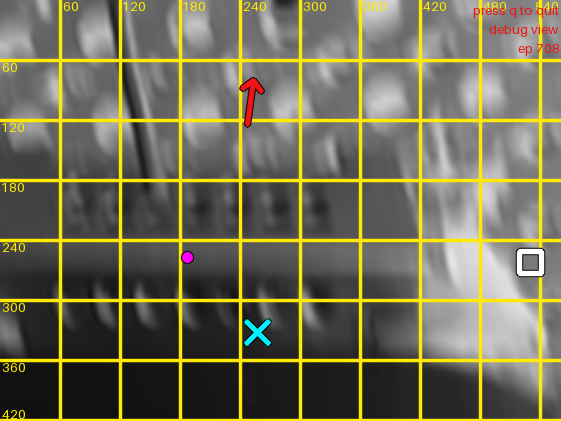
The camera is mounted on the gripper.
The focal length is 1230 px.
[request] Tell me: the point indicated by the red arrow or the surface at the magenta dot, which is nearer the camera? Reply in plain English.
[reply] The surface at the magenta dot is closest.
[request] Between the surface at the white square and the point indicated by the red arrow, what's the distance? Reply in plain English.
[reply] They're about 7.1 cm apart.
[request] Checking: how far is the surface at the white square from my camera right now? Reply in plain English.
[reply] About 27.0 cm from the camera.
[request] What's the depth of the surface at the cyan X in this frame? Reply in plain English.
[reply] Estimated at 11.9 cm.
